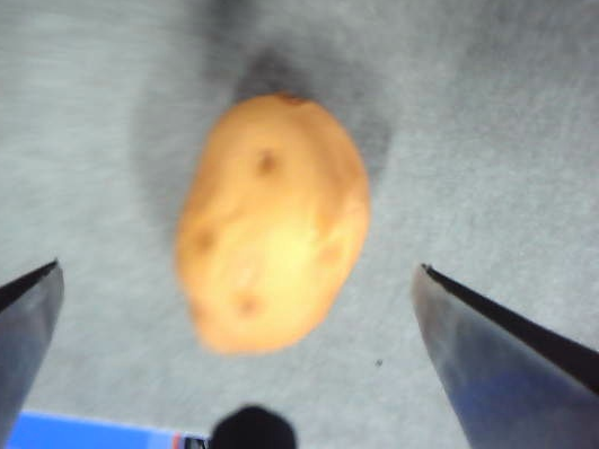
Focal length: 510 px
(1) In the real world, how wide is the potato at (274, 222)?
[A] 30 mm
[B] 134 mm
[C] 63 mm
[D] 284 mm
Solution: C
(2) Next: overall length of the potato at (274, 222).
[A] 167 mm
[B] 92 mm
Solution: B
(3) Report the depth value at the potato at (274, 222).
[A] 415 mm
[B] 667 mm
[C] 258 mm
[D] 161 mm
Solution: D
